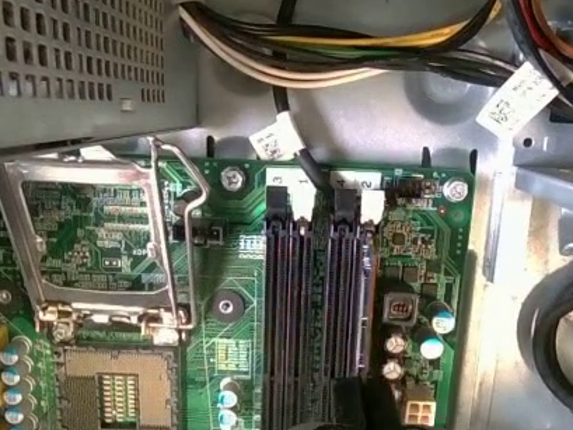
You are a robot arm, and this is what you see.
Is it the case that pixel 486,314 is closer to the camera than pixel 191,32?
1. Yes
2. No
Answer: 2
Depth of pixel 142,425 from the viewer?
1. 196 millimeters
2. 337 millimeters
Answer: 1
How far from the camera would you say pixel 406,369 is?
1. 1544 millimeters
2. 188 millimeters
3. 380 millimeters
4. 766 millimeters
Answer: 2
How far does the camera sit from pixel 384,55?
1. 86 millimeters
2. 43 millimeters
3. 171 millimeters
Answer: 3
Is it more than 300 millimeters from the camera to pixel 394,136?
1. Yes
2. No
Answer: 2
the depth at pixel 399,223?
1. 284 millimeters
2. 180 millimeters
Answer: 2
